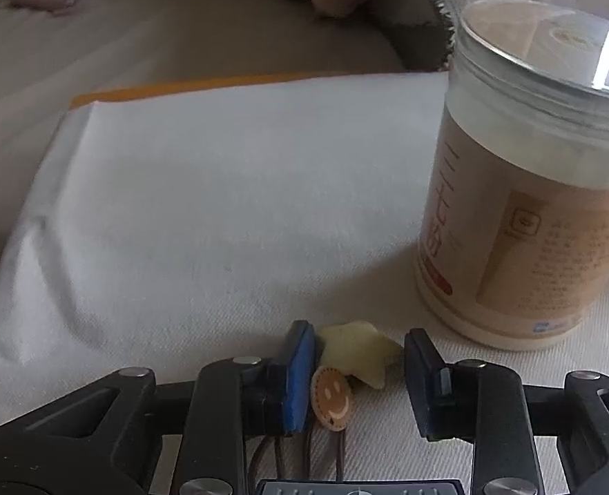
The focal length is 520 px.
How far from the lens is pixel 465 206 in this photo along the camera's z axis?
0.481 ft

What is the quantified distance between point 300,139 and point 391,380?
14.9 centimetres

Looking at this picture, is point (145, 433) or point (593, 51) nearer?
point (145, 433)

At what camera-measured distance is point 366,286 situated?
0.631 ft

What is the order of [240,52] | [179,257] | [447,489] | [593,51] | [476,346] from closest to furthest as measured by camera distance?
[447,489], [593,51], [476,346], [179,257], [240,52]

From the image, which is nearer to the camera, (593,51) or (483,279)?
(593,51)

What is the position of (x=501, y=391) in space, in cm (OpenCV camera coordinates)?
(3.5, 2.7, 8.6)

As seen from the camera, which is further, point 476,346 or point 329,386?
point 476,346

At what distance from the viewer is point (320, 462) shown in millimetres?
142

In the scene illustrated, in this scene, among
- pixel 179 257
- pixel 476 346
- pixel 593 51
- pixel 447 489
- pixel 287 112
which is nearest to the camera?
pixel 447 489

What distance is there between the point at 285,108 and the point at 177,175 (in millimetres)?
80

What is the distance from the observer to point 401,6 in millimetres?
502

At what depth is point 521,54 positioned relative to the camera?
115 millimetres

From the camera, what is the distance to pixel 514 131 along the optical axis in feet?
0.396

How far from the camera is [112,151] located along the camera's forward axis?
0.842 feet

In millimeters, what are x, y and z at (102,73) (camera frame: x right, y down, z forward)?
(-207, -171, 473)

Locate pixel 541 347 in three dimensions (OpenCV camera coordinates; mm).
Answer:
(83, 37, 167)

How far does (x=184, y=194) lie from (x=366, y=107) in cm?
12.0

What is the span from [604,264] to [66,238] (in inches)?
8.22

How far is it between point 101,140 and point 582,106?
0.239m

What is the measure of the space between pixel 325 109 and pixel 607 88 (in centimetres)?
19.4

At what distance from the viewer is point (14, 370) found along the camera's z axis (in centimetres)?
16.1

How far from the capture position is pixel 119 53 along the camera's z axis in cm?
50.9
